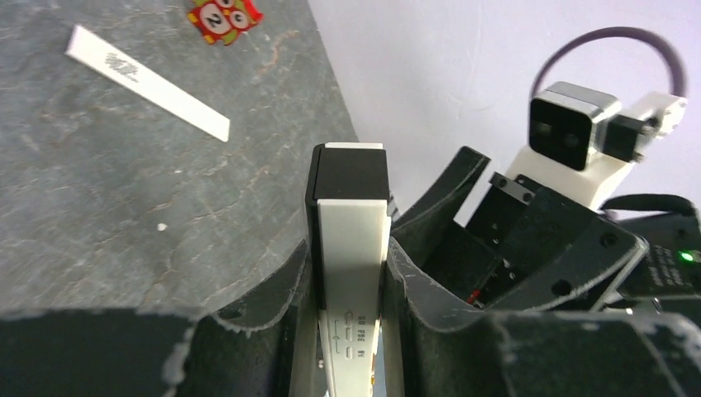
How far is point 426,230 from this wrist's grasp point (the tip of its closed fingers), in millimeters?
98

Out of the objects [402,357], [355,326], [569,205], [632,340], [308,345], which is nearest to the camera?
[632,340]

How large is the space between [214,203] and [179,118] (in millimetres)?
87

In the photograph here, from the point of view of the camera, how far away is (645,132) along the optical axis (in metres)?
0.185

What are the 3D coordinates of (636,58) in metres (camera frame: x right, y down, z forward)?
(0.450, -0.225, 0.564)

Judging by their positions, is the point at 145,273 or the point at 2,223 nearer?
the point at 2,223

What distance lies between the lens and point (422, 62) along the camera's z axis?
2.202 ft

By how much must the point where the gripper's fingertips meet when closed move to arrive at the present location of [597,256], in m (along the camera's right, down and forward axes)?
(0.121, 0.009, 0.024)

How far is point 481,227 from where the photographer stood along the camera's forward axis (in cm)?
24.5

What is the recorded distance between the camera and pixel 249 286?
0.369 m

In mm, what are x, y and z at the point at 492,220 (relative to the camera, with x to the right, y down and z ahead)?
(93, 15, 242)

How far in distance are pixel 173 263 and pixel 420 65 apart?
1.832 ft

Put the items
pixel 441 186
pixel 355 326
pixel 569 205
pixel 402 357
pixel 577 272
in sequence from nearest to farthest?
pixel 402 357 < pixel 355 326 < pixel 577 272 < pixel 569 205 < pixel 441 186

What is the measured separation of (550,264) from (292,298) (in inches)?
5.91

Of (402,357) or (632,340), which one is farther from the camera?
(402,357)

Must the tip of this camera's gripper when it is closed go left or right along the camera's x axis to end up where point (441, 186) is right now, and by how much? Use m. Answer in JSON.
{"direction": "right", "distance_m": 0.060}

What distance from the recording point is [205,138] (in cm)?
36.1

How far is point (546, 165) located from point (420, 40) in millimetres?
509

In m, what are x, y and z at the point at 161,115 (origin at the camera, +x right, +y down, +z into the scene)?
(-0.176, -0.076, 0.321)

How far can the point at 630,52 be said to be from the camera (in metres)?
0.564

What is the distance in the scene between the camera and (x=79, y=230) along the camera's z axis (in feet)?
0.796

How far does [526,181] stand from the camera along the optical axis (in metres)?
0.233

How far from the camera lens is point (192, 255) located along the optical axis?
1.038 ft

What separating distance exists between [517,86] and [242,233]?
53.8 centimetres

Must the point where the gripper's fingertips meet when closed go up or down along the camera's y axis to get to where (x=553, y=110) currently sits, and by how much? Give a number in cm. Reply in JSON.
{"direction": "up", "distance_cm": 7.0}

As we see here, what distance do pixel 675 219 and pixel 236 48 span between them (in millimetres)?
454

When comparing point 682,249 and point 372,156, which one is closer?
point 372,156
